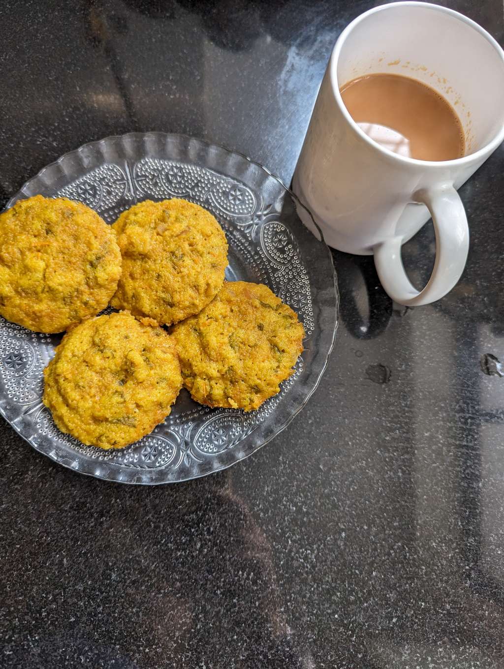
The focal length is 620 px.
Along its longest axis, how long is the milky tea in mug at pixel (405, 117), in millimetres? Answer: 72 mm
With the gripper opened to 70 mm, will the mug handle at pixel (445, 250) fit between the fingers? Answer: Yes
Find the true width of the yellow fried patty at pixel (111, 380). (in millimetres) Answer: 67 mm
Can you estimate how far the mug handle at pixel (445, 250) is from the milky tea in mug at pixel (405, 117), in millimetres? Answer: 88 mm
